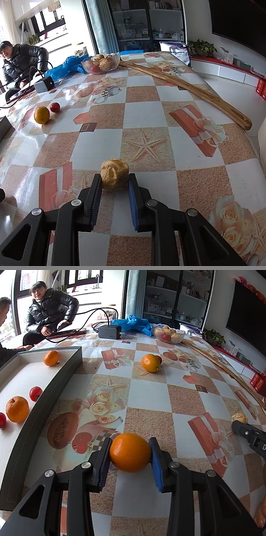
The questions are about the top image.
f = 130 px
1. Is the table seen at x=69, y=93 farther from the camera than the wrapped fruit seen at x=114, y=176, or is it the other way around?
The table.
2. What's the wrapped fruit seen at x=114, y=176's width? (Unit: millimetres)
24 mm.
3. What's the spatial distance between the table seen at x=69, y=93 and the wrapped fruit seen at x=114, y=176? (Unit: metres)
0.27 m.
